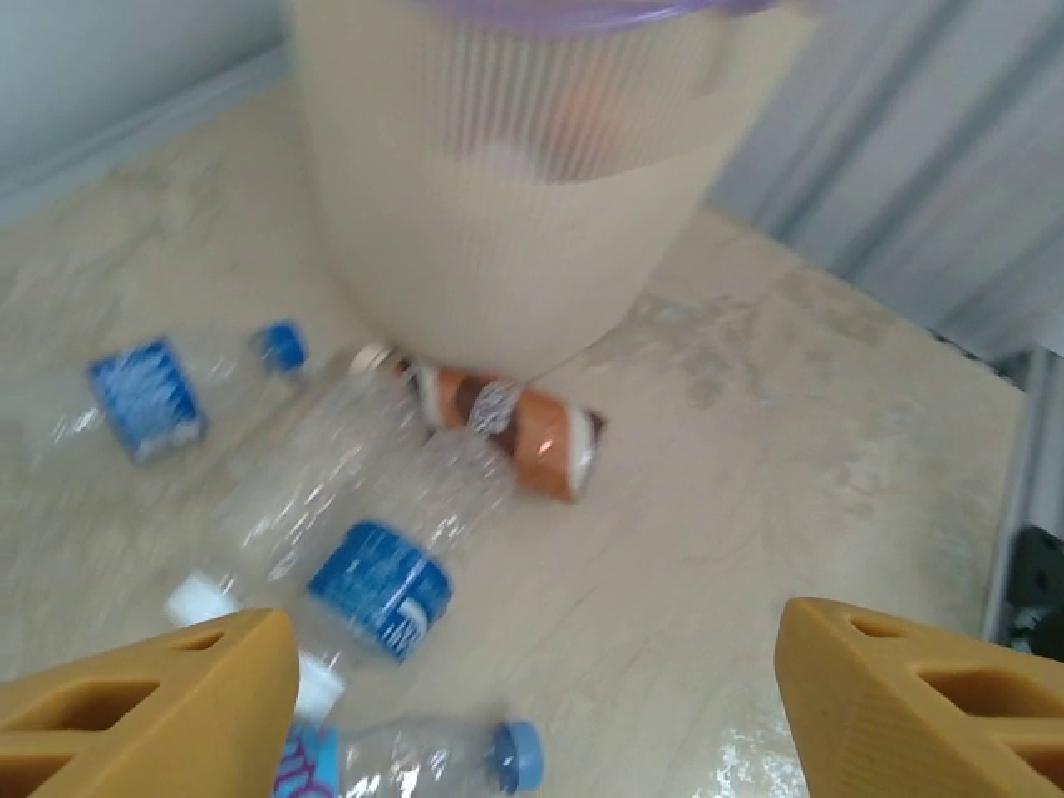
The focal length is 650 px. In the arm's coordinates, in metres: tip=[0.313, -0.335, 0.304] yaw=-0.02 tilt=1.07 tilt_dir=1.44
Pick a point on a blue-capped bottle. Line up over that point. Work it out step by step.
Blue-capped bottle: at (416, 757)
Going straight down, the gripper lands at: (418, 773)
Error right in the image ≈ -0.001 m
Error up in the image ≈ 0.008 m
Image right, in the arm's axes = (cos(yaw), sin(yaw)) = (cos(-0.02), sin(-0.02)) = (1.000, -0.020)
Image up, in the arm's axes = (-sin(yaw), cos(yaw)) = (0.020, 1.000)
Move = error right · image right + error up · image up = -0.001 · (1.000, -0.020) + 0.008 · (0.020, 1.000) = (-0.001, 0.008) m
New position = tip + move = (0.313, -0.335) + (-0.001, 0.008) = (0.312, -0.327) m
Distance to move = √((-0.001)² + 0.008²) = 0.008 m
Already lined up (within 0.02 m)? 0.008 < 0.02, so yes
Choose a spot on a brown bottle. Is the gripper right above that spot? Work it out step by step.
Brown bottle: at (516, 438)
Going straight down, the gripper lands at: (418, 773)
Error right in the image ≈ 0.037 m
Error up in the image ≈ 0.167 m
Image right, in the arm's axes = (cos(yaw), sin(yaw)) = (cos(-0.02), sin(-0.02)) = (1.000, -0.020)
Image up, in the arm's axes = (-sin(yaw), cos(yaw)) = (0.020, 1.000)
Move = error right · image right + error up · image up = 0.037 · (1.000, -0.020) + 0.167 · (0.020, 1.000) = (0.040, 0.166) m
New position = tip + move = (0.313, -0.335) + (0.040, 0.166) = (0.353, -0.169) m
Distance to move = √(0.040² + 0.166²) = 0.171 m
Lined up (within 0.02 m)? 0.171 ≥ 0.02, so no
